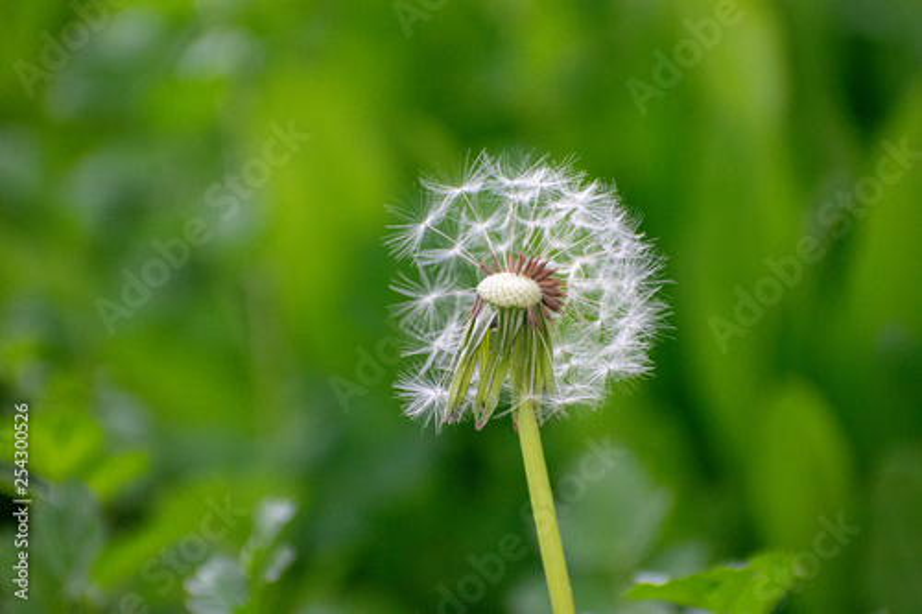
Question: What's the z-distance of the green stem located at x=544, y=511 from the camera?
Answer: ~22.6 cm.

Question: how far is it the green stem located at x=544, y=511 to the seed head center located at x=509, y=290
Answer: ~3.4 cm.

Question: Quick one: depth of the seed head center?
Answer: ~23.3 cm.

